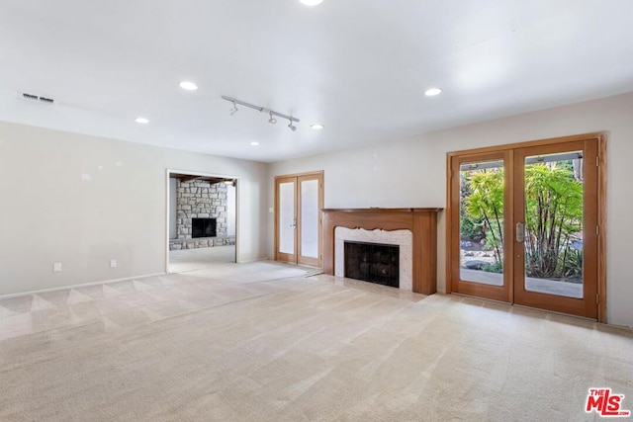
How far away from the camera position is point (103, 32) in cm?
212

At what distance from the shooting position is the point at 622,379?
2.26 meters

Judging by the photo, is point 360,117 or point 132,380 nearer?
point 132,380

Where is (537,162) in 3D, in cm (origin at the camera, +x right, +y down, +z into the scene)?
(279, -61, 382)

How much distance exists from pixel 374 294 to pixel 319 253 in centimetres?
229

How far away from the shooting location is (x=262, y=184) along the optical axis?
7.73m

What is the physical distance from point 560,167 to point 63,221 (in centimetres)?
704

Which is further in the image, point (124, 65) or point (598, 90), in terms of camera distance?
point (598, 90)

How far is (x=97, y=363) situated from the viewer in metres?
2.45

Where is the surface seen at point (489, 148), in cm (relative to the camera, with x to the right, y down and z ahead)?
(238, -86, 416)

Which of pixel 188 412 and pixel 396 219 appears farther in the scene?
pixel 396 219

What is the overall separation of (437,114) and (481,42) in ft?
5.51

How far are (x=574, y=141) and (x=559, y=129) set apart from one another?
209 millimetres

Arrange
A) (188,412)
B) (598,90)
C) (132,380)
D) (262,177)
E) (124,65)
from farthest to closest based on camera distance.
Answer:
(262,177), (598,90), (124,65), (132,380), (188,412)

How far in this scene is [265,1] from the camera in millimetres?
1826

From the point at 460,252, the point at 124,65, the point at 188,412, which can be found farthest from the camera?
the point at 460,252

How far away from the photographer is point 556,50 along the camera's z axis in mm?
2367

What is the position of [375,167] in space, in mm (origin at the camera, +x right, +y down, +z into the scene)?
(1081, -799, 5551)

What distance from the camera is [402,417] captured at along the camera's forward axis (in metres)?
1.84

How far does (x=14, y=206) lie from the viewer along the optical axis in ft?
14.3

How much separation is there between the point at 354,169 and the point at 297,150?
1255 millimetres

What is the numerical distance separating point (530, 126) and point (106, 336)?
536 cm

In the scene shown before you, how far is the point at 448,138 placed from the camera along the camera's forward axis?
455cm
